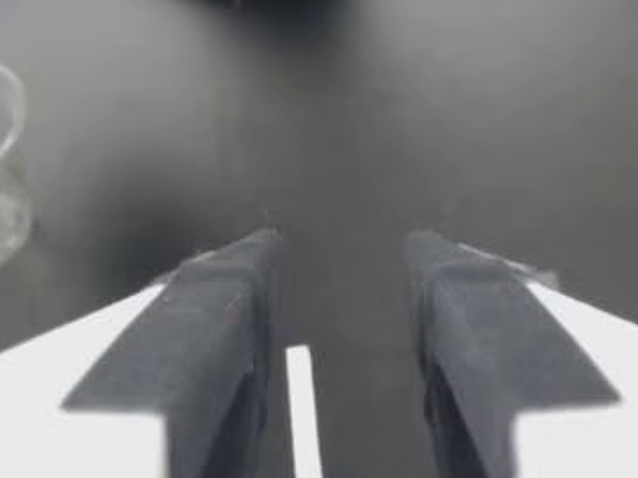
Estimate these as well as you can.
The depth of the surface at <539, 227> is 0.51 m.
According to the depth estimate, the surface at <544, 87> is 0.57 m from the camera.
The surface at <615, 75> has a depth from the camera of 0.57 m.
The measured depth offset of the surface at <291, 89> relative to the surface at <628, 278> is 0.10 m.
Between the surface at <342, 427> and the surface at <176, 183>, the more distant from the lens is the surface at <176, 183>.
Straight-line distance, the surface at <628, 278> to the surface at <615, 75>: 0.13 m.
